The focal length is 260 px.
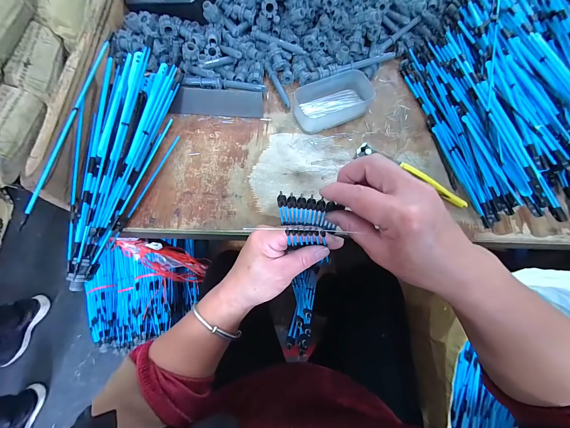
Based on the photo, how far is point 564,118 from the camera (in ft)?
1.087

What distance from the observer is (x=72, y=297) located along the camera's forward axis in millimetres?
1078

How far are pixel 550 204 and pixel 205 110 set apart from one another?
0.484m

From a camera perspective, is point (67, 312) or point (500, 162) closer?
point (500, 162)

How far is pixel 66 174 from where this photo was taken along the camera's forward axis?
31.2 centimetres

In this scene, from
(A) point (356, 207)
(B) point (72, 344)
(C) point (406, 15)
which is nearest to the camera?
(A) point (356, 207)

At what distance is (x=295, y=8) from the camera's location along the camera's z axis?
0.426 meters

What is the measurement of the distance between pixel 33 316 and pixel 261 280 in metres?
1.259

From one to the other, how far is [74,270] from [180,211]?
13.2cm

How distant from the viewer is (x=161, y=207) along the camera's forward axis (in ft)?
1.172

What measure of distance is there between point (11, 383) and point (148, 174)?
1.252m

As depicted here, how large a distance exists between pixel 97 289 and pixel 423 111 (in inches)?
36.77

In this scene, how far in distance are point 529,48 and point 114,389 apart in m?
0.642

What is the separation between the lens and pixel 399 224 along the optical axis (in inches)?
6.75

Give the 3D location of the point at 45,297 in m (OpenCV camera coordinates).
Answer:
(-0.957, 0.334, 1.044)

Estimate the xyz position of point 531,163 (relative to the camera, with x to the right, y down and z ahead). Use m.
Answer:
(0.296, -0.061, 0.316)

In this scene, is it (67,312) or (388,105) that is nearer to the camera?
(388,105)

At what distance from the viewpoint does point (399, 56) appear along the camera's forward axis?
462 mm

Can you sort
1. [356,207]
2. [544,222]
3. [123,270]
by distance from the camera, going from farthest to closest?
1. [123,270]
2. [544,222]
3. [356,207]

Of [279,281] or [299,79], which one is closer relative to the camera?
[279,281]

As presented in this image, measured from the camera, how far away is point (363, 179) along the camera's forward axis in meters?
0.202

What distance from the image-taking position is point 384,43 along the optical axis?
46.0cm

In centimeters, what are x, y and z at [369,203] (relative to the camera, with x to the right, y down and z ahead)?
(5.8, -0.7, 18.2)
